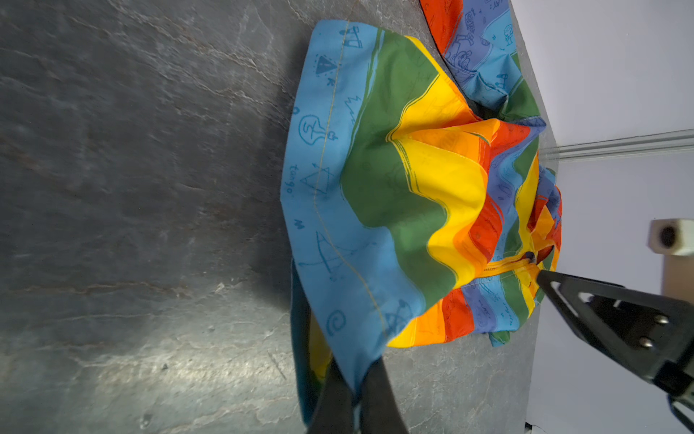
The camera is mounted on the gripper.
Operator: Find the distance between the point at (x=497, y=127) and the camera. Roughly is fine.
Robot: 24 cm
Operator: What's the depth of the point at (x=620, y=301) in this frame? Roughly is fine.
Robot: 22 cm
Operator: Which lies at the greater depth: the point at (x=524, y=30) or the point at (x=313, y=102)?
Robot: The point at (x=524, y=30)
Operator: Between the point at (x=511, y=198) and the point at (x=290, y=362), which is nearer the lens?
Robot: The point at (x=290, y=362)
Operator: depth from camera for the point at (x=335, y=172)
Roughly is fine.
Robot: 16 cm
